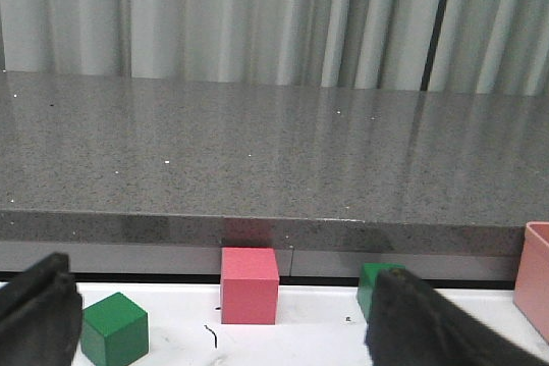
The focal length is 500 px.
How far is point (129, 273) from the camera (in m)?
0.603
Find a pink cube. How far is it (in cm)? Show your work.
Pixel: (249, 269)
Edges: (250, 248), (250, 323)
Size in the image = 323 - 248 = 75 px
True size: about 8.2 cm
Depth = focal length * true size / size in the image = 500 * 8.2 / 75 = 54.7 cm
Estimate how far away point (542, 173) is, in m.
0.735
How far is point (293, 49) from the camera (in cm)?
112.7
